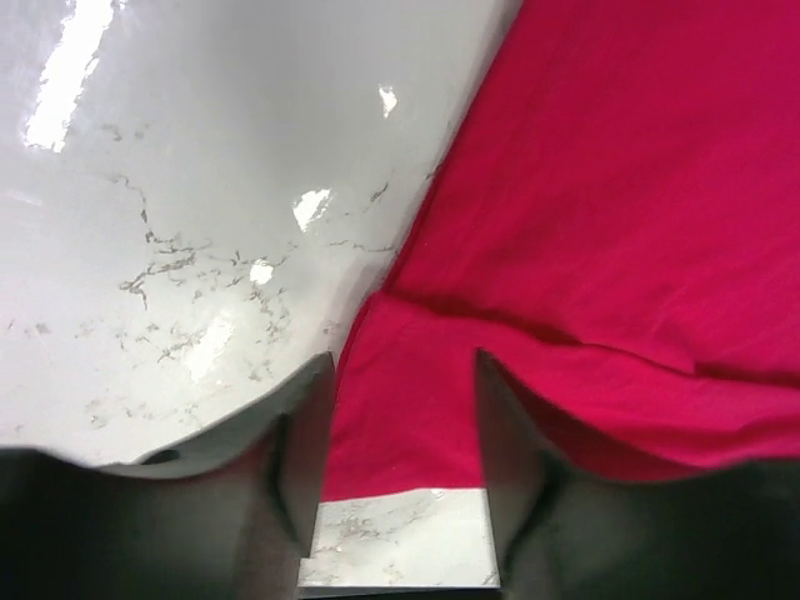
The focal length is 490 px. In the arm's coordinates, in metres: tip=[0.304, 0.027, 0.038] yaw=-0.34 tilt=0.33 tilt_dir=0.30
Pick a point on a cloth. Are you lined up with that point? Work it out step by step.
Cloth: pixel (604, 238)
Spot straight below the gripper: (383, 313)
Error right in the image ≈ 0.085 m
Error up in the image ≈ 0.013 m
Image right, in the arm's axes = (cos(yaw), sin(yaw)) = (cos(-0.34), sin(-0.34)) = (0.943, -0.333)
Image up, in the arm's axes = (-sin(yaw), cos(yaw)) = (0.333, 0.943)
Move = error right · image right + error up · image up = 0.085 · (0.943, -0.333) + 0.013 · (0.333, 0.943) = (0.084, -0.016) m
Goal = tip + move = (0.304, 0.027) + (0.084, -0.016) = (0.388, 0.011) m
Length of the move = √(0.084² + (-0.016)²) = 0.086 m
Lined up (within 0.02 m)? 0.086 ≥ 0.02, so no
